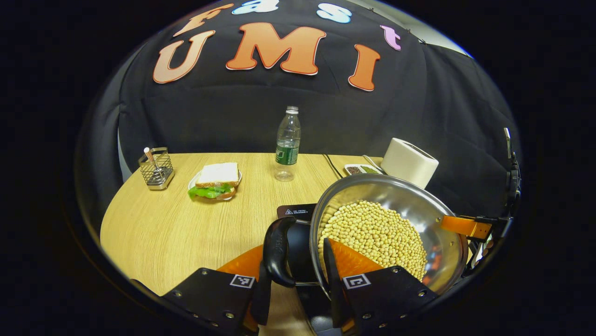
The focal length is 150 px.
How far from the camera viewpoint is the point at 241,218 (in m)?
0.275

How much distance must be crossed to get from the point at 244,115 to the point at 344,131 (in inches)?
17.73

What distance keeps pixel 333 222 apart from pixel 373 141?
691mm

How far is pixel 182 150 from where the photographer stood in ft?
1.790

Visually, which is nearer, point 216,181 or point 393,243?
point 393,243

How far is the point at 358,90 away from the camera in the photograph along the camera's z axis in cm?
53.5

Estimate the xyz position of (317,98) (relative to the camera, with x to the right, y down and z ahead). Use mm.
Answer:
(79, -329, 533)

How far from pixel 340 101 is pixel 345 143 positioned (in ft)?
0.761

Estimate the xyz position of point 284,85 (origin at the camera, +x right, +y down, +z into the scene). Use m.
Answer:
(-0.053, -0.368, 0.477)

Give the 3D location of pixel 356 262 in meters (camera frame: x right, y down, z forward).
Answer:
(0.043, 0.078, 0.084)

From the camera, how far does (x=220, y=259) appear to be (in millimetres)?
184

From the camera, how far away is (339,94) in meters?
0.534

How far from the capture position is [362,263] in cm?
8.1

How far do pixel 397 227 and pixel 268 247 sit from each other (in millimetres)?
203

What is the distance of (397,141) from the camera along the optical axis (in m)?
0.451

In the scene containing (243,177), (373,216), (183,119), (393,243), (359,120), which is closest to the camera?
(393,243)

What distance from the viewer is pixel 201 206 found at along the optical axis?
281 millimetres

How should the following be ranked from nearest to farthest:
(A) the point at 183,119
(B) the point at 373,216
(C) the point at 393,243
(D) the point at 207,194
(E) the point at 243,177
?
1. (C) the point at 393,243
2. (B) the point at 373,216
3. (D) the point at 207,194
4. (E) the point at 243,177
5. (A) the point at 183,119

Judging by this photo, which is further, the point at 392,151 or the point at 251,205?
the point at 392,151

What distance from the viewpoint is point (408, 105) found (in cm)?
60.8

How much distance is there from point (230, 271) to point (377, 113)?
32.02 inches

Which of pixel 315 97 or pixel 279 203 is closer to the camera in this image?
pixel 279 203

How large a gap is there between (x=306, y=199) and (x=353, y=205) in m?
0.160
